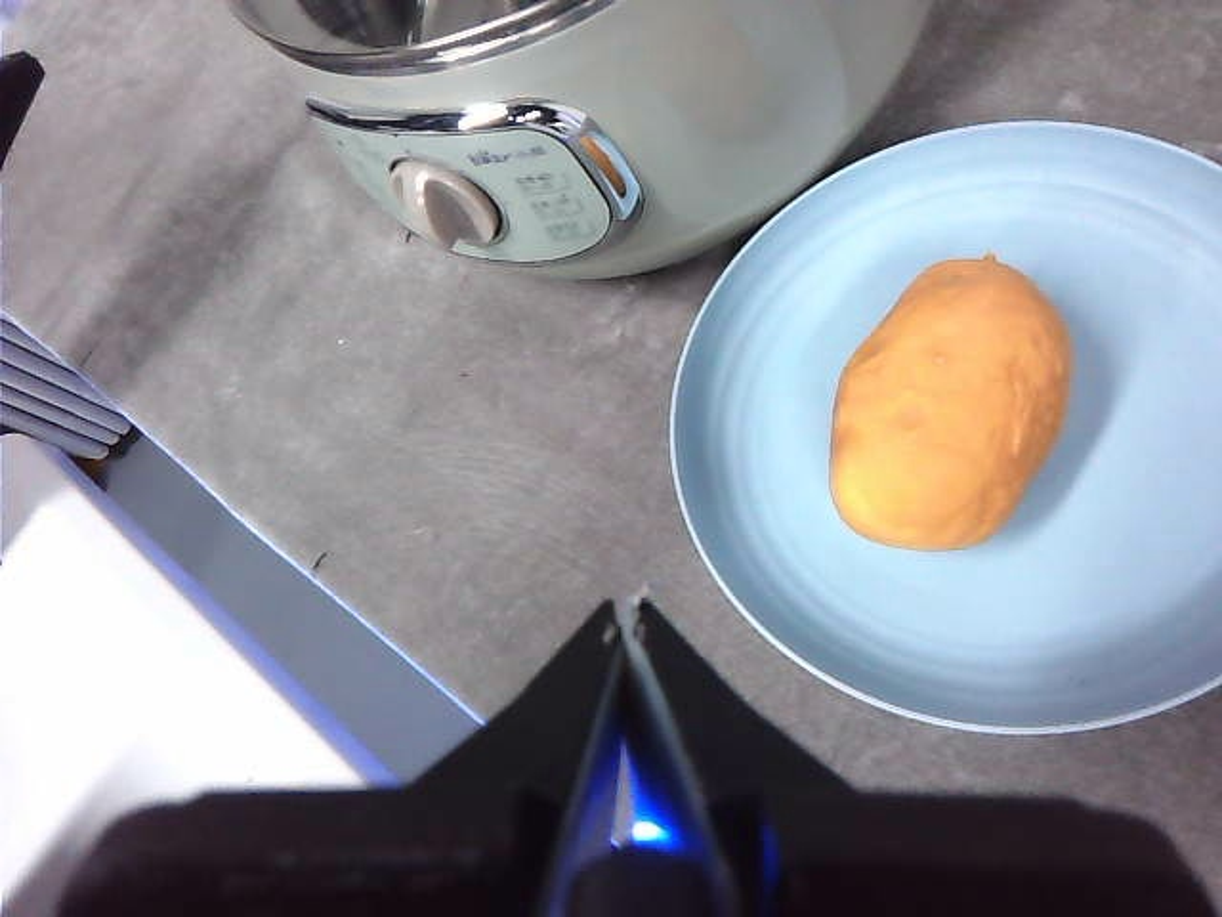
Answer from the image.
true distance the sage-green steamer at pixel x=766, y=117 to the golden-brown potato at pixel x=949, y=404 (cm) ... 11.4
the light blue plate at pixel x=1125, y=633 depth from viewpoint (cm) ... 24.8
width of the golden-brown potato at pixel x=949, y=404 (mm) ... 60
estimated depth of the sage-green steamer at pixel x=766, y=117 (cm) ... 27.9
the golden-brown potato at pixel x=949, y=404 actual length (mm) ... 88
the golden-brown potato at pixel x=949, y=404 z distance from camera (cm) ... 23.5
